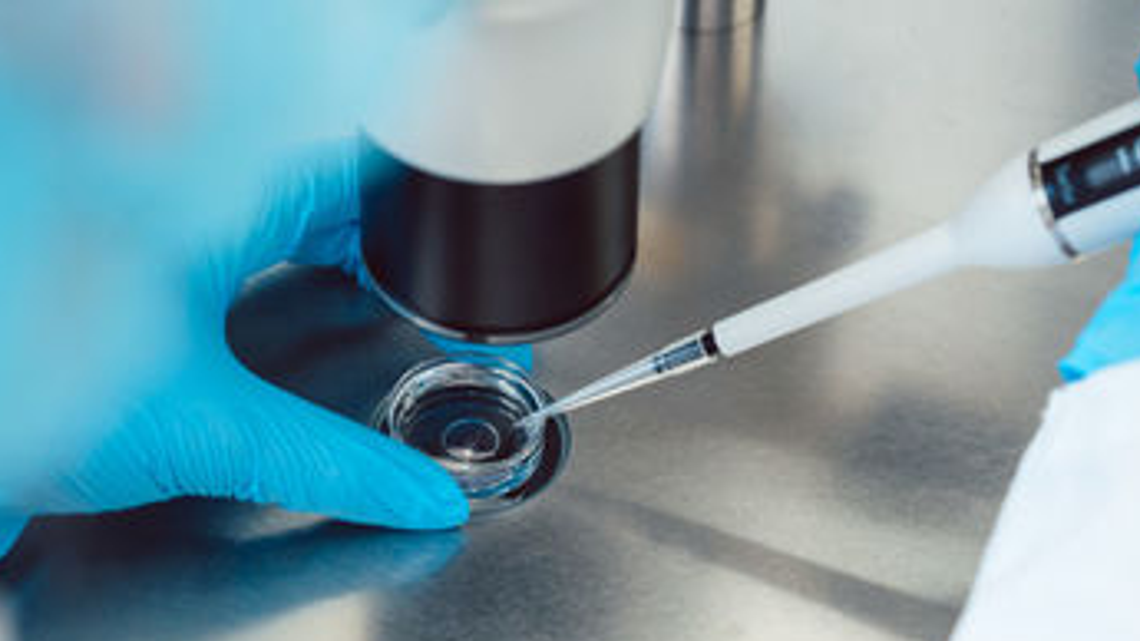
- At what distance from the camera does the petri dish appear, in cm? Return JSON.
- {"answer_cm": 53.1}
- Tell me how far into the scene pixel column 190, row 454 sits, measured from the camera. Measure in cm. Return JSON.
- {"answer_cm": 50.0}
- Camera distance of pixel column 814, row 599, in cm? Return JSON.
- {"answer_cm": 50.3}
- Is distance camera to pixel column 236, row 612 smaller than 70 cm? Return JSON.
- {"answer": true}
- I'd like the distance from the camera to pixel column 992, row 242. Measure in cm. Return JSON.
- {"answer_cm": 46.7}
